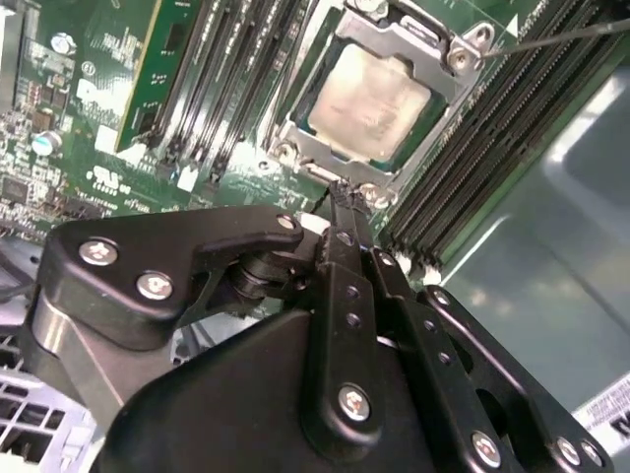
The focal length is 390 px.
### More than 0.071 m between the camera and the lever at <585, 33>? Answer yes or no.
Yes.

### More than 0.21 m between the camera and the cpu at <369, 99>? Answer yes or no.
No.

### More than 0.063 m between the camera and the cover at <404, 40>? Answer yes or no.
Yes.

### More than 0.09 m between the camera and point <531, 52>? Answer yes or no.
Yes.

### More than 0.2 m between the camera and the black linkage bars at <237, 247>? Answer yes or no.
No.

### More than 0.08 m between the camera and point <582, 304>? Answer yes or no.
Yes.

